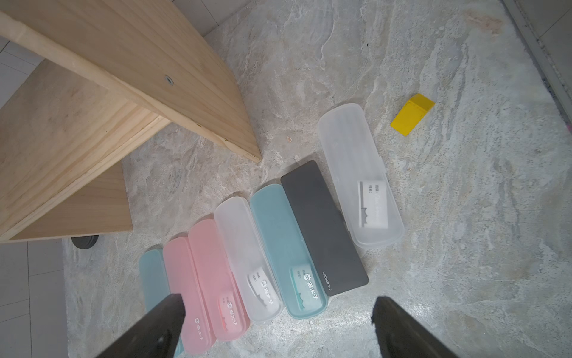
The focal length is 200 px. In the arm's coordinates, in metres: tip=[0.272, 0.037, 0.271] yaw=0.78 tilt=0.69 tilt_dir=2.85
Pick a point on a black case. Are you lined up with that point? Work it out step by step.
Black case: at (334, 255)
Where the gripper would land if it went straight down: (334, 244)
Offset right in the picture ≈ 0.000 m
Offset up in the picture ≈ -0.017 m
Picture right, in the arm's axes = (cos(yaw), sin(yaw)) = (cos(0.78), sin(0.78)) = (0.711, 0.703)
Picture up, in the arm's axes = (-sin(yaw), cos(yaw)) = (-0.703, 0.711)
Move = offset right · picture right + offset up · picture up = 0.000 · (0.711, 0.703) + (-0.017) · (-0.703, 0.711) = (0.012, -0.012) m
Target = tip + move = (0.272, 0.037) + (0.012, -0.012) = (0.284, 0.025) m
Length of the move = √(0.012² + (-0.012)²) = 0.017 m
Lined up (within 0.02 m)? 0.017 < 0.02, so yes
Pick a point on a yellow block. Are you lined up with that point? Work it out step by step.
Yellow block: at (418, 106)
Where the gripper would land if it went straight down: (334, 244)
Offset right in the picture ≈ 0.122 m
Offset up in the picture ≈ 0.186 m
Picture right, in the arm's axes = (cos(yaw), sin(yaw)) = (cos(0.78), sin(0.78)) = (0.711, 0.703)
Picture up, in the arm's axes = (-sin(yaw), cos(yaw)) = (-0.703, 0.711)
Move = offset right · picture right + offset up · picture up = 0.122 · (0.711, 0.703) + 0.186 · (-0.703, 0.711) = (-0.044, 0.218) m
Target = tip + move = (0.272, 0.037) + (-0.044, 0.218) = (0.228, 0.255) m
Length of the move = √((-0.044)² + 0.218²) = 0.222 m
Lined up (within 0.02 m)? 0.222 ≥ 0.02, so no
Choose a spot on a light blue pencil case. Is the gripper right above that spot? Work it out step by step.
Light blue pencil case: at (304, 299)
Where the gripper would land if it went straight down: (334, 244)
Offset right in the picture ≈ -0.051 m
Offset up in the picture ≈ -0.087 m
Picture right, in the arm's axes = (cos(yaw), sin(yaw)) = (cos(0.78), sin(0.78)) = (0.711, 0.703)
Picture up, in the arm's axes = (-sin(yaw), cos(yaw)) = (-0.703, 0.711)
Move = offset right · picture right + offset up · picture up = -0.051 · (0.711, 0.703) + (-0.087) · (-0.703, 0.711) = (0.025, -0.098) m
Target = tip + move = (0.272, 0.037) + (0.025, -0.098) = (0.297, -0.061) m
Length of the move = √(0.025² + (-0.098)²) = 0.101 m
Lined up (within 0.02 m)? 0.101 ≥ 0.02, so no
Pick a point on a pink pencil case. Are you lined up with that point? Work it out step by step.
Pink pencil case: at (223, 301)
Where the gripper would land if it went straight down: (334, 244)
Offset right in the picture ≈ -0.221 m
Offset up in the picture ≈ -0.119 m
Picture right, in the arm's axes = (cos(yaw), sin(yaw)) = (cos(0.78), sin(0.78)) = (0.711, 0.703)
Picture up, in the arm's axes = (-sin(yaw), cos(yaw)) = (-0.703, 0.711)
Move = offset right · picture right + offset up · picture up = -0.221 · (0.711, 0.703) + (-0.119) · (-0.703, 0.711) = (-0.073, -0.240) m
Target = tip + move = (0.272, 0.037) + (-0.073, -0.240) = (0.199, -0.203) m
Length of the move = √((-0.073)² + (-0.240)²) = 0.251 m
Lined up (within 0.02 m)? 0.251 ≥ 0.02, so no
